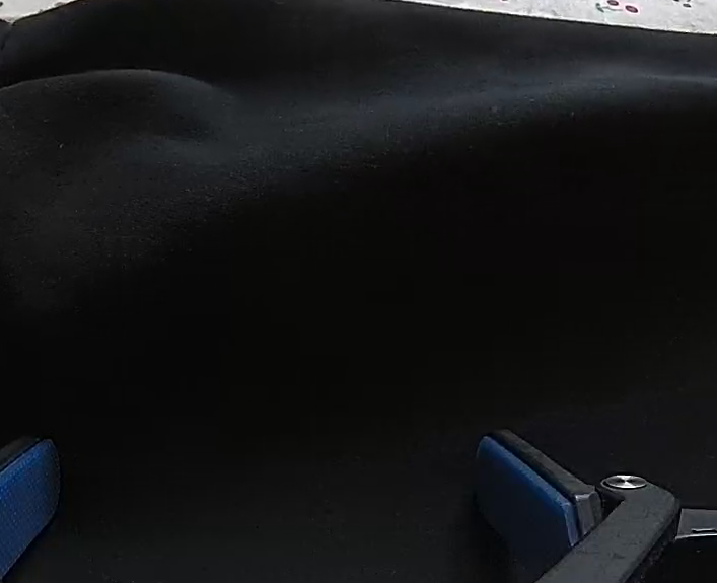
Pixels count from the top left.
Query: For this image, determine the depth of the black pants at (370, 219). [metres]
Result: 0.155 m
Query: Where along the depth axis is the point at (135, 262), counting from the camera? [metres]
Result: 0.143 m
Query: Distance of the point at (370, 474) from the lens? [metres]
Result: 0.144 m
Query: Tell me the distance from the viewpoint to the point at (348, 151). [metres]
Result: 0.160 m
Query: What is the depth value of the point at (272, 353)? [metres]
Result: 0.146 m
Query: Depth to the point at (467, 440), please. [metres]
Result: 0.150 m
